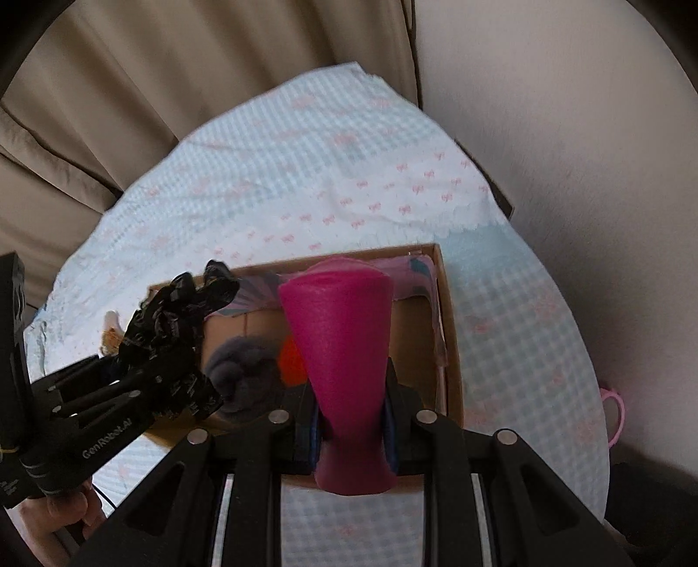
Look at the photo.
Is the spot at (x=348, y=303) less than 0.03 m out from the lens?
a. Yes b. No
b. No
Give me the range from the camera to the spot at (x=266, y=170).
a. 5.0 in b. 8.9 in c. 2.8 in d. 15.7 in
d. 15.7 in
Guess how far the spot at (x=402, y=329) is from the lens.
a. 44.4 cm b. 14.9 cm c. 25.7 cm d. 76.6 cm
c. 25.7 cm
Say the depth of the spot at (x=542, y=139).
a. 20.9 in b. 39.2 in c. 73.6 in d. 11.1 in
d. 11.1 in
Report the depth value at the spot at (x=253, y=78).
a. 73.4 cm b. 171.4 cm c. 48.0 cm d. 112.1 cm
c. 48.0 cm
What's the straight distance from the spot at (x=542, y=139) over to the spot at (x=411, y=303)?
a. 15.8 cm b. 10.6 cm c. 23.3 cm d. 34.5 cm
d. 34.5 cm
